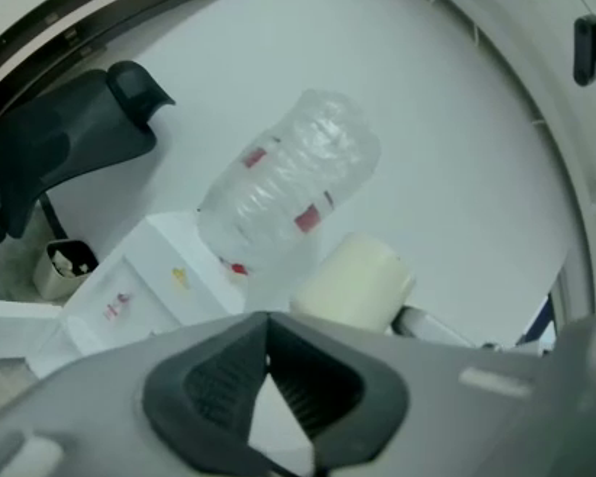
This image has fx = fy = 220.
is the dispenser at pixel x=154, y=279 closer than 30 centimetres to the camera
No
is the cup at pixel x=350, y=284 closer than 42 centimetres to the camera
Yes
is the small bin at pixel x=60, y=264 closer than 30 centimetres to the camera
No
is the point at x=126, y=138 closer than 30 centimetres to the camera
No
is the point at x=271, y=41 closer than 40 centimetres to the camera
No
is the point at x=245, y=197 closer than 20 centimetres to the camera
No
